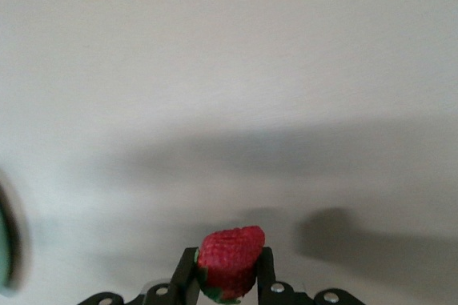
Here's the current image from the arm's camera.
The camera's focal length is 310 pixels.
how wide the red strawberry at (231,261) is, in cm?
around 2.8 cm
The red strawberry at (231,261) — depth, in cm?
around 14.1 cm
